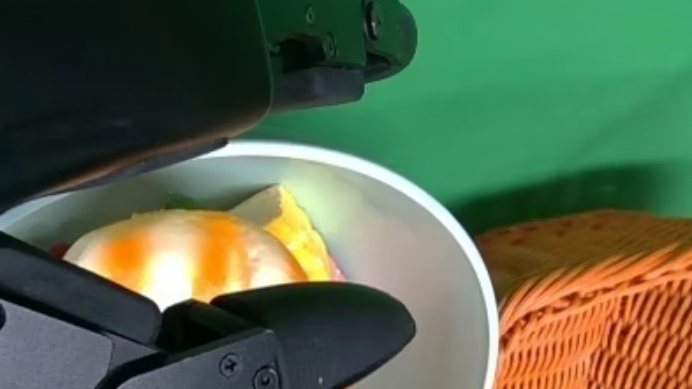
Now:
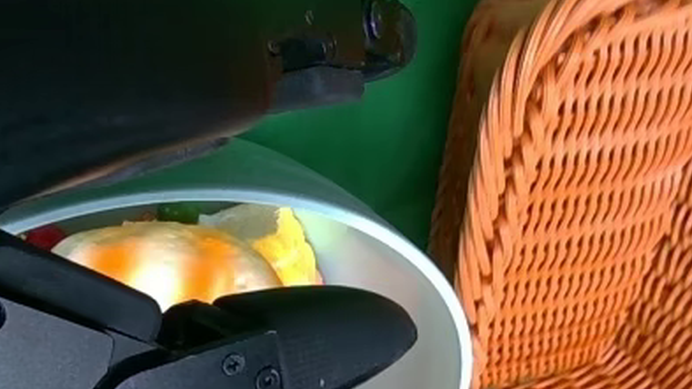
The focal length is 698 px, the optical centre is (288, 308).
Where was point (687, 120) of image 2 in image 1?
[591, 324]
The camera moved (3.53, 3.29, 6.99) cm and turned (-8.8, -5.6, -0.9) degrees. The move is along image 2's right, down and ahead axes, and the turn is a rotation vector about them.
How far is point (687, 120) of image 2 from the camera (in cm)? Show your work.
In image 1: (591, 324)
Lens distortion: small
With the camera's turn undone = (591, 324) rotated by (8.8, 5.6, 0.9) degrees = (679, 220)
Parallax in y = 220 - 120 = 100 px
Pixels from centre = 220 - 308 = -88 px
Depth = (focal length * move down - pixels from centre * move ahead) / parallax = (698 * 3.29 - (-88) * 6.99) / 100 = (2296.42 - (-615.12)) / 100 = 2911.54 / 100 = 29.1 cm
